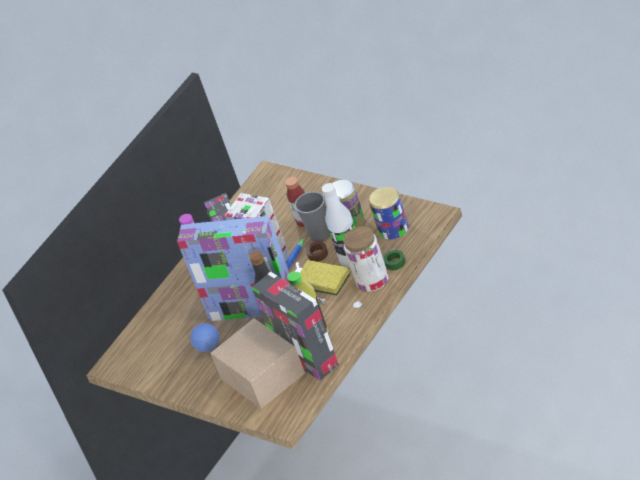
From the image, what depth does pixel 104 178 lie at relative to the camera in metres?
5.049

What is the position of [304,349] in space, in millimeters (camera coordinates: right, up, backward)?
(-34, -242, -4692)

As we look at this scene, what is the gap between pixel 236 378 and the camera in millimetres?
4728

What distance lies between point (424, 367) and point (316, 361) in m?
1.101

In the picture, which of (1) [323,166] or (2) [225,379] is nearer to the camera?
(2) [225,379]

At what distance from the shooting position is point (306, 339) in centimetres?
465.4

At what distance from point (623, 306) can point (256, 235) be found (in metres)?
1.396

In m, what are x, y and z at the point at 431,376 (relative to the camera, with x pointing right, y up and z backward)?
(0.301, -0.369, -5.734)

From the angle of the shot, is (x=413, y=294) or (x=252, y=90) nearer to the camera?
(x=413, y=294)

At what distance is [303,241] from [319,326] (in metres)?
0.455

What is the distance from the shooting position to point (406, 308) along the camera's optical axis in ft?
19.506

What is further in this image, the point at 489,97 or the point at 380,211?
the point at 489,97

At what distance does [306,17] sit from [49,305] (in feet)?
7.662

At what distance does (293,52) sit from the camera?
6.927m

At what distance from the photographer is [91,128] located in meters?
6.903

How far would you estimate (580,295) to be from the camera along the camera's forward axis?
228.90 inches

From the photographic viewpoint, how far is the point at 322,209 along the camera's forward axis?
5.008 meters
